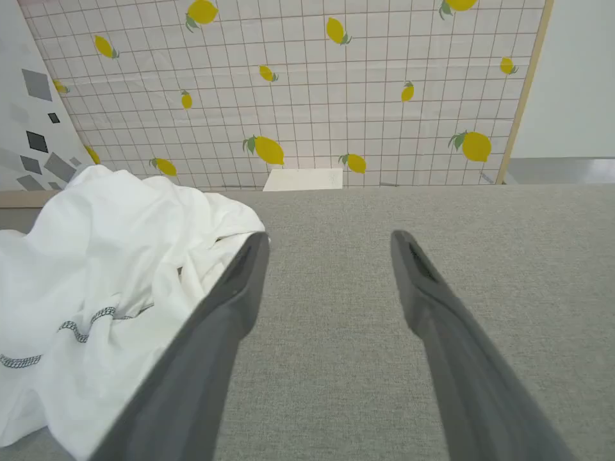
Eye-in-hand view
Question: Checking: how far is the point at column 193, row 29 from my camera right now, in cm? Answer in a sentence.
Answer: The depth is 74.9 centimeters.

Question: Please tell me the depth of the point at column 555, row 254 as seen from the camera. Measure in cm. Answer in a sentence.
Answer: It's about 28.7 centimeters away.

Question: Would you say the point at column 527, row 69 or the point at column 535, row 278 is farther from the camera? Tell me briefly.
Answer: Probably the point at column 527, row 69.

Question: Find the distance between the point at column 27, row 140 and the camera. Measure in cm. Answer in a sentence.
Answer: It's about 98.9 centimeters away.

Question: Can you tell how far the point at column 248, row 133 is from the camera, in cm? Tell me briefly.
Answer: Around 90.6 centimeters.

